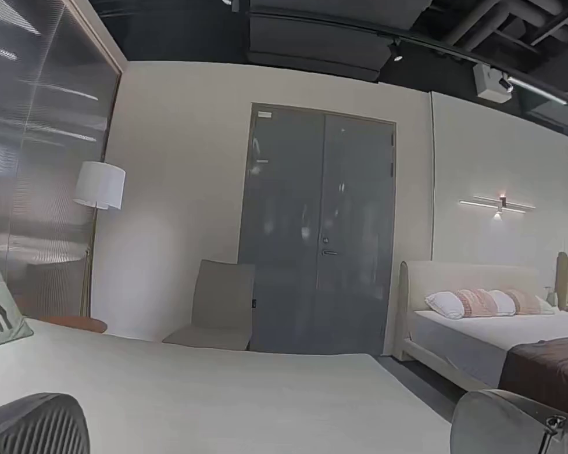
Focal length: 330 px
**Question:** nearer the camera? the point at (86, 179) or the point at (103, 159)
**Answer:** the point at (86, 179)

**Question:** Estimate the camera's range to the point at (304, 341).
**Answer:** approximately 291 cm

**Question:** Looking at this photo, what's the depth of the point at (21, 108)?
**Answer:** approximately 153 cm

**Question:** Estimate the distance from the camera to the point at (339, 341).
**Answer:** approximately 296 cm

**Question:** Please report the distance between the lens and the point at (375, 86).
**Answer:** approximately 318 cm

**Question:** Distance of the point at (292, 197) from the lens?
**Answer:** approximately 299 cm

